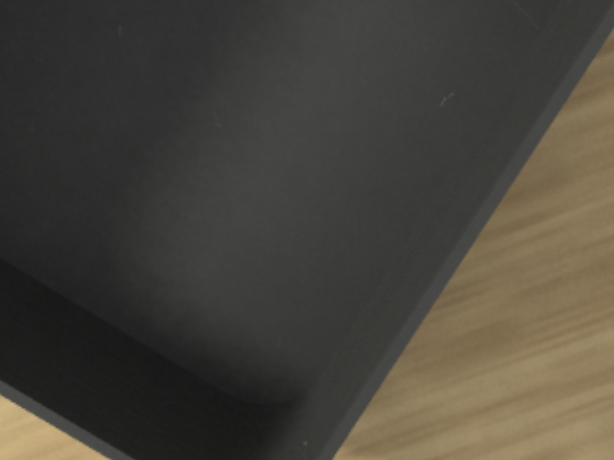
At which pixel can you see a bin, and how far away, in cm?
(165, 74), 27.8 cm

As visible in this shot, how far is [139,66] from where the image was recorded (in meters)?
0.278

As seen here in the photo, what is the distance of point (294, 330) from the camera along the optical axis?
28.6 cm

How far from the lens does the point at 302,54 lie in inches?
10.85

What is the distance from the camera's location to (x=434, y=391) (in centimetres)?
29.1

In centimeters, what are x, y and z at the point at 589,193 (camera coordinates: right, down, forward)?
(7.2, -0.9, 28.1)

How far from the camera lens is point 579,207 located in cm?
28.2

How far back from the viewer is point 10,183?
0.284 m

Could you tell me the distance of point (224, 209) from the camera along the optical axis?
0.282 meters

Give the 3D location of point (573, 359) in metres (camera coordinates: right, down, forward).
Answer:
(0.070, 0.034, 0.288)

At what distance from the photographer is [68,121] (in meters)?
0.281
